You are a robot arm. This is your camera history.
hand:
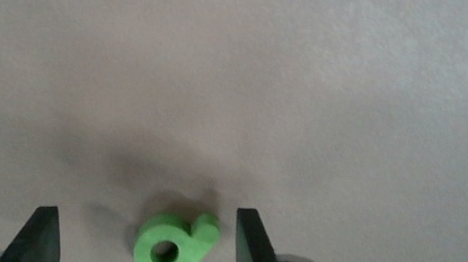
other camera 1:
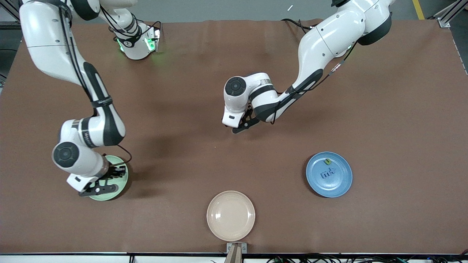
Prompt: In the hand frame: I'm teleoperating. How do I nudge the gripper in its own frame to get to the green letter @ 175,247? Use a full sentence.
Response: Your fingertips get to the green letter @ 175,247 if you move the hand 11 millimetres right, 3 millimetres down and 3 millimetres forward.

